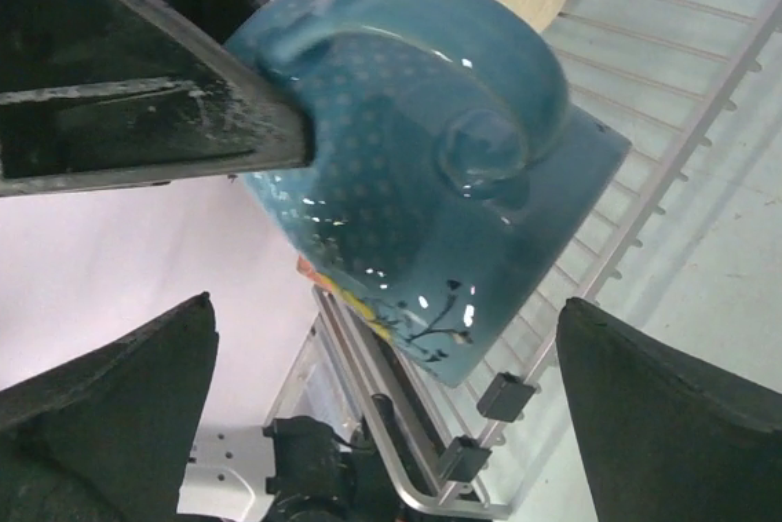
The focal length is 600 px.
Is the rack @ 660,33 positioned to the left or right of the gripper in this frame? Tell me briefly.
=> Confirmed: right.
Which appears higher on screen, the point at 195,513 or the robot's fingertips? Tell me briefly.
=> The robot's fingertips are higher in the photo.
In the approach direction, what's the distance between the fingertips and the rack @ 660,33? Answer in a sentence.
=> The rack @ 660,33 is 328 millimeters ahead.
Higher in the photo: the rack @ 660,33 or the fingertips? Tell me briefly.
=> In the photo, the rack @ 660,33 appears higher than the fingertips.
